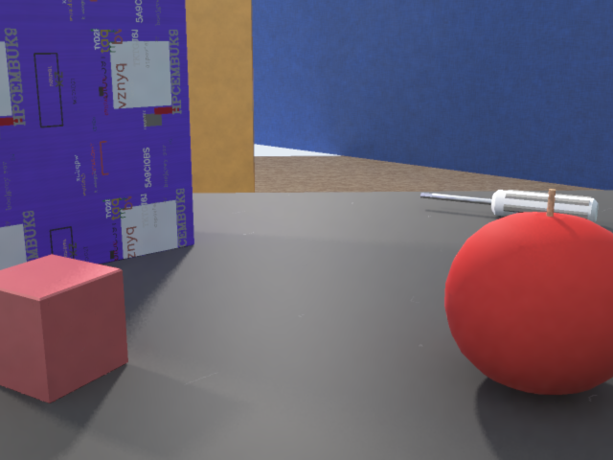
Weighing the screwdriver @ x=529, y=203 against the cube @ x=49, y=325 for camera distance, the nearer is the cube.
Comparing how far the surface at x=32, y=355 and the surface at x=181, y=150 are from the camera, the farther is the surface at x=181, y=150.
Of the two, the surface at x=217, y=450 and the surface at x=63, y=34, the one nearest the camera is the surface at x=217, y=450.
